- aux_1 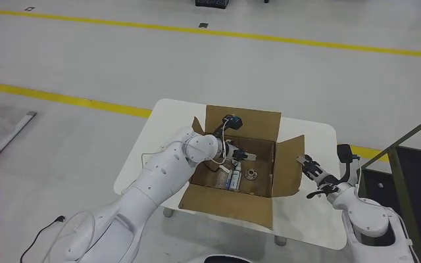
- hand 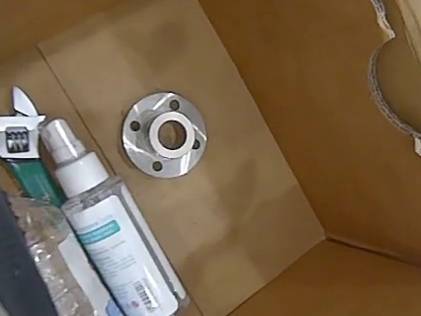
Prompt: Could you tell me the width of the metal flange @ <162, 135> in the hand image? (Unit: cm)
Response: 5

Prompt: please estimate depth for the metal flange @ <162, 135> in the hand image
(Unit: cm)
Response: 30

